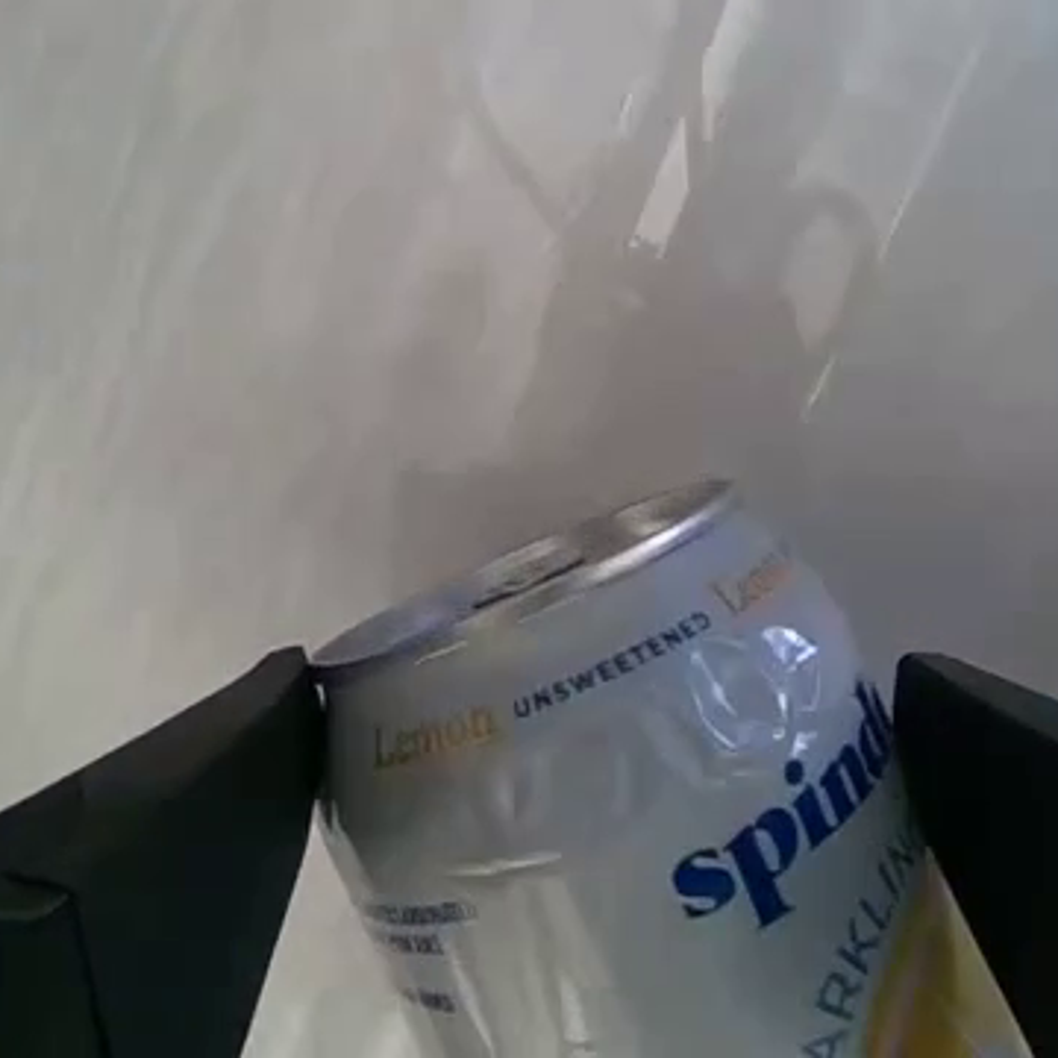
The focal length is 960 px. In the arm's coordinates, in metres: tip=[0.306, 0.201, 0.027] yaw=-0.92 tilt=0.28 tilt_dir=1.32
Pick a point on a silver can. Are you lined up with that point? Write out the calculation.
Silver can: at (706, 768)
Spot straight below the gripper: (618, 694)
Gap right in the image ≈ 0.009 m
Gap up in the image ≈ 0.001 m
Image right, in the arm's axes = (cos(yaw), sin(yaw)) = (cos(-0.92), sin(-0.92)) = (0.606, -0.796)
Image up, in the arm's axes = (-sin(yaw), cos(yaw)) = (0.796, 0.606)
Move = gap right × image right + gap up × image up = 0.009 × (0.606, -0.796) + 0.001 × (0.796, 0.606) = (0.006, -0.007) m
Goal = tip + move = (0.306, 0.201) + (0.006, -0.007) = (0.312, 0.194) m
Distance to move = √(0.006² + (-0.007)²) = 0.009 m
Lined up (within 0.02 m)? 0.009 < 0.02, so yes
